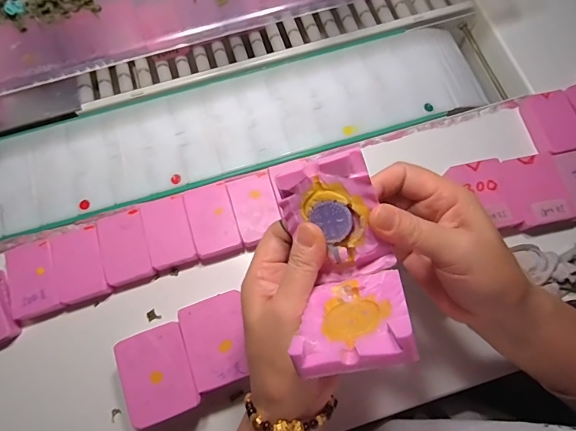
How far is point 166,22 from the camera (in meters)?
0.447

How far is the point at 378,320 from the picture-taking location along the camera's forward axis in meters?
0.193

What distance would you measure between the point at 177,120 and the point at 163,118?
0.053ft

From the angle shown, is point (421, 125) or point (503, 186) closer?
point (503, 186)

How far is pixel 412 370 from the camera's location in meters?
0.347

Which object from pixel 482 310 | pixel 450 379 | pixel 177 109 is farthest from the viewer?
pixel 177 109

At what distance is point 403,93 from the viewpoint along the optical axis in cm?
42.8

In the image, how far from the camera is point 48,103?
0.440m

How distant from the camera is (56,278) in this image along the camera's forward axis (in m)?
0.361

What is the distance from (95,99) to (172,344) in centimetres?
30.0

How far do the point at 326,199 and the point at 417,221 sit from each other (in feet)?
0.185

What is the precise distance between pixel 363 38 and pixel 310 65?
0.078 metres

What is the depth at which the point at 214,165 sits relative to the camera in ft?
1.329

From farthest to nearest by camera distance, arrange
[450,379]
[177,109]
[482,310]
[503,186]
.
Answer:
1. [177,109]
2. [503,186]
3. [450,379]
4. [482,310]

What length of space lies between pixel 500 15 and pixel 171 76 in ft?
1.326

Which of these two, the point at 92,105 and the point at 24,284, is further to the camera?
the point at 92,105

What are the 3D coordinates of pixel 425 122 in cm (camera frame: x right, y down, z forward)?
(15.3, -10.4, 42.6)

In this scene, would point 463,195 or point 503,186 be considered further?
point 503,186

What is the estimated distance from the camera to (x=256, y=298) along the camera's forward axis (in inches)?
9.66

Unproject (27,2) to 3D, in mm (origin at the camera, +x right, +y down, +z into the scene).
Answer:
(-235, -192, 345)

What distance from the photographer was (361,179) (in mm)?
227

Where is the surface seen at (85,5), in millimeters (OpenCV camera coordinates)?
(-183, -190, 346)

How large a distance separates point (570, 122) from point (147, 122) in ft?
1.491
